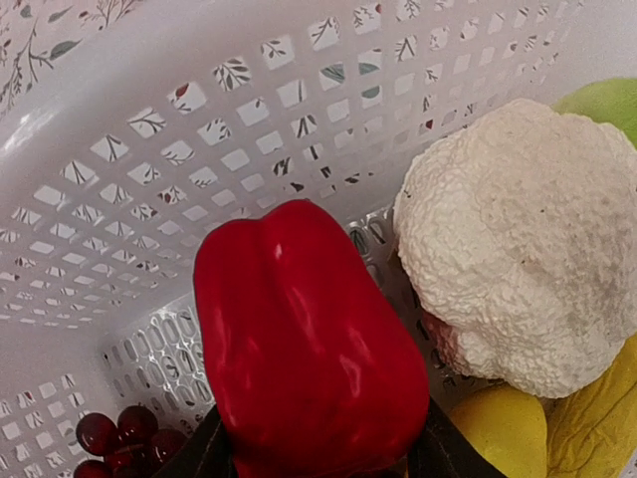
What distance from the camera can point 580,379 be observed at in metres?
0.078

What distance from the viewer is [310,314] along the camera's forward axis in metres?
0.077

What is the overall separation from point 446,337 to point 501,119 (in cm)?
7.0

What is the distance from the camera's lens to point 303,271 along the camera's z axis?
80 mm

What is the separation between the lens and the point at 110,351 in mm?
148

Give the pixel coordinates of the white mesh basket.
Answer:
(149, 149)

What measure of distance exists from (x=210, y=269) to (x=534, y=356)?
9.3 cm

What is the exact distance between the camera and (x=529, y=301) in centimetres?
7.5

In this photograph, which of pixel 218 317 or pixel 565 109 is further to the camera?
pixel 565 109

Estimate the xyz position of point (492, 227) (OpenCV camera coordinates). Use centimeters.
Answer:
(4.4, -0.2, 7.9)

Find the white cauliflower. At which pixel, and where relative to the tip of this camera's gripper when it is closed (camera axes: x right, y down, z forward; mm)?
(518, 249), offset (49, -49, -18)

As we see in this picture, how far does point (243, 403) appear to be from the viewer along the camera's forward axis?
0.227 ft

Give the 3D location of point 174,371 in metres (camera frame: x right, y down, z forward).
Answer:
(-0.070, 0.065, 0.144)

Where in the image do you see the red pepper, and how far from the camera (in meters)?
(299, 339), 0.075 meters

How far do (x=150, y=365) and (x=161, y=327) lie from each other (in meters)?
0.022

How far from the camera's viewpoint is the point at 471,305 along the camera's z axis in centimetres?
8.4

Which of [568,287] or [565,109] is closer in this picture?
[568,287]

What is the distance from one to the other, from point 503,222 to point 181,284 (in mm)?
124

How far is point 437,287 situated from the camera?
0.087 m

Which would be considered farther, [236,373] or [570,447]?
[570,447]
